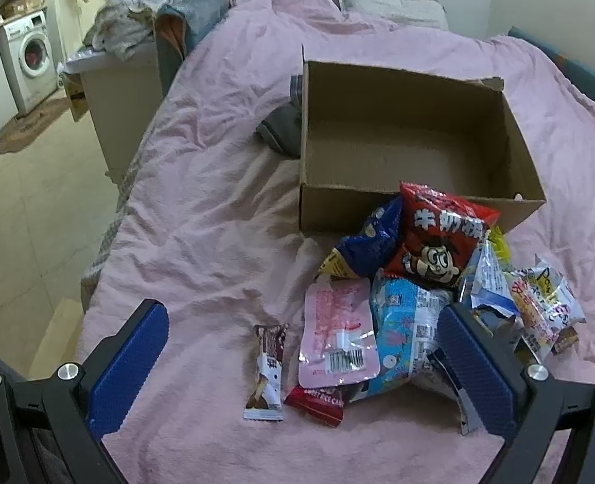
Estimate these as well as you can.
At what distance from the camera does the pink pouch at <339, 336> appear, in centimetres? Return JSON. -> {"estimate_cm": 24}
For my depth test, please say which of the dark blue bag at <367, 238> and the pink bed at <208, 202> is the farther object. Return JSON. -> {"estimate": "pink bed"}
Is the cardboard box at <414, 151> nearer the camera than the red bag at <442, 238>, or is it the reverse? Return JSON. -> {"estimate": "red bag"}
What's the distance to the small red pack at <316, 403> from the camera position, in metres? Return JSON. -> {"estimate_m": 0.21}
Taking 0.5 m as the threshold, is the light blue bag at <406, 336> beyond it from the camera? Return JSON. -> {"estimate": false}
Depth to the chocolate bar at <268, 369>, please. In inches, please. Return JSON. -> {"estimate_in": 9}
